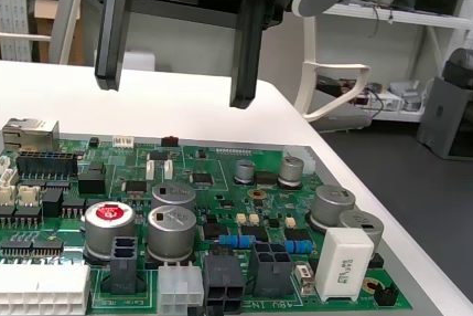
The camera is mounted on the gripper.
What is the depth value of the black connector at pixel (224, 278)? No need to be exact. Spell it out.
Fourteen centimetres.
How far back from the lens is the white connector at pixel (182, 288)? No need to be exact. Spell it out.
Fourteen centimetres.
